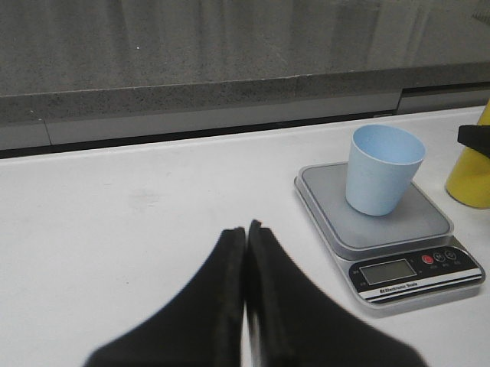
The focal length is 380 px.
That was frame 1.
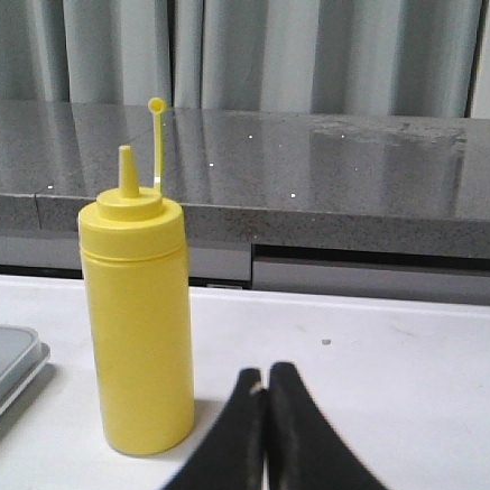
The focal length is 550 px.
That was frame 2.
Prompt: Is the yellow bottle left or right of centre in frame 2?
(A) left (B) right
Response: (A)

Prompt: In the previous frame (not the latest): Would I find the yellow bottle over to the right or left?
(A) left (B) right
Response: (B)

